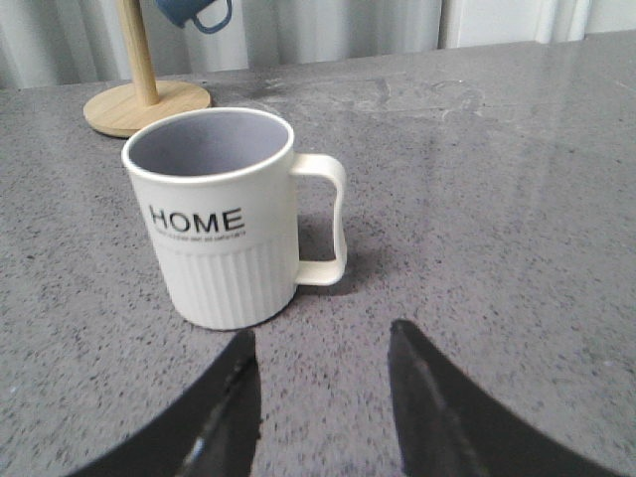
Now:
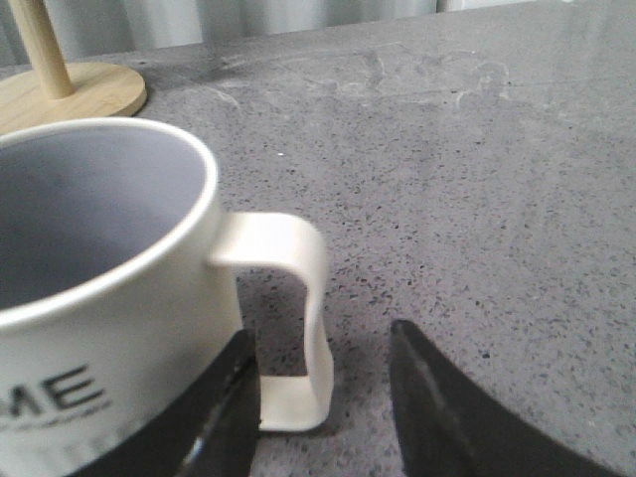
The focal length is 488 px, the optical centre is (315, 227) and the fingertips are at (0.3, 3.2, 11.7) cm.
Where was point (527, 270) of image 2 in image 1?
[473, 220]
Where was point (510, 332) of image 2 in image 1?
[456, 251]
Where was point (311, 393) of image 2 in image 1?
[334, 264]
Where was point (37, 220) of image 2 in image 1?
[188, 161]
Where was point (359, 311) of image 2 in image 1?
[363, 239]
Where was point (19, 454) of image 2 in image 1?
[200, 257]
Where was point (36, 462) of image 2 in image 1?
[206, 263]
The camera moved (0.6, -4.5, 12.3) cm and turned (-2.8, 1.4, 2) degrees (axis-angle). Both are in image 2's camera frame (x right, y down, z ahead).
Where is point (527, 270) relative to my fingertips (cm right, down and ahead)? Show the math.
Same point in image 1: (473, 220)
Lens distortion: small
Without the rotation = (473, 220) rotated by (2.8, -1.4, -2) degrees = (460, 191)
Shift in y = 191 - 270 = -79 px
Pixels from centre = 191 - 227 = -36 px
Depth = (focal length × move down - pixels from centre × move ahead) / shift = (488 × (-4.5) - (-36) × 12.3) / (-79) = (-2196 - (-442.8)) / (-79) = -1753.2 / (-79) = 22.2 cm
Right of the camera = (x - centre x) × depth / focal length = (527 - 315) × 22.2 / 488 = 9.6 cm
Down from the camera = (y - centre y) × depth / focal length = (270 - 227) × 22.2 / 488 = 2.0 cm
From the fingertips = (right, down, depth) - fingertips = (9.6, 2.0, 22.2) - (0.3, 3.2, 11.7) = (9.3, -1.2, 10.5) cm
Between the fingers? no
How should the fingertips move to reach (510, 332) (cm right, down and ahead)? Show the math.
Same point in image 1: (456, 251)
Lens distortion: small
Without the rotation = (456, 251) rotated by (2.8, -1.4, -2) degrees = (443, 222)
Shift in y = 222 - 332 = -110 px
Pixels from centre = 222 - 227 = -5 px
Depth = (focal length × move down - pixels from centre × move ahead) / shift = (488 × (-4.5) - (-5) × 12.3) / (-110) = (-2196 - (-61.5)) / (-110) = -2134.5 / (-110) = 19.4 cm
Right of the camera = (x - centre x) × depth / focal length = (510 - 315) × 19.4 / 488 = 7.8 cm
Down from the camera = (y - centre y) × depth / focal length = (332 - 227) × 19.4 / 488 = 4.2 cm
From the fingertips = (right, down, depth) - fingertips = (7.8, 4.2, 19.4) - (0.3, 3.2, 11.7) = (7.5, 1.0, 7.7) cm
Between the fingers? no
